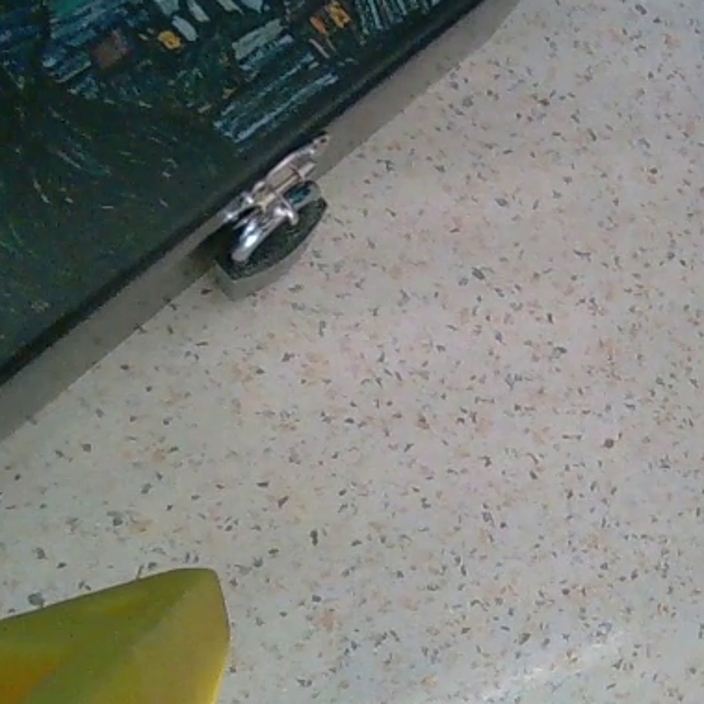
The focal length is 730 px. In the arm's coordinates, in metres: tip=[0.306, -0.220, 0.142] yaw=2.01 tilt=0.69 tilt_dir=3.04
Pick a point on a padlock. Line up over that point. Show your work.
Padlock: at (270, 229)
Going straight down, the gripper lands at: (303, 506)
Gap right in the image ~ -0.018 m
Gap up in the image ~ 0.067 m
Image right, in the arm's axes = (cos(yaw), sin(yaw)) = (cos(2.01), sin(2.01)) = (-0.425, 0.905)
Image up, in the arm's axes = (-sin(yaw), cos(yaw)) = (-0.905, -0.425)
Move = gap right * image right + gap up * image up = -0.018 * (-0.425, 0.905) + 0.067 * (-0.905, -0.425) = (-0.053, -0.045) m
Goal = tip + move = (0.306, -0.220) + (-0.053, -0.045) = (0.253, -0.265) m
Length of the move = sqrt((-0.053)**2 + (-0.045)**2) = 0.070 m
Lined up already (within 0.02 m)? 0.070 >= 0.02, so no
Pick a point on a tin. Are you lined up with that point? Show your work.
Tin: at (36, 125)
Going straight down, the gripper lands at: (303, 506)
Gap right in the image ~ -0.061 m
Gap up in the image ~ 0.073 m
Image right, in the arm's axes = (cos(yaw), sin(yaw)) = (cos(2.01), sin(2.01)) = (-0.425, 0.905)
Image up, in the arm's axes = (-sin(yaw), cos(yaw)) = (-0.905, -0.425)
Move = gap right * image right + gap up * image up = -0.061 * (-0.425, 0.905) + 0.073 * (-0.905, -0.425) = (-0.040, -0.086) m
Goal = tip + move = (0.306, -0.220) + (-0.040, -0.086) = (0.266, -0.306) m
Length of the move = sqrt((-0.040)**2 + (-0.086)**2) = 0.095 m
Lined up (within 0.02 m)? 0.095 >= 0.02, so no
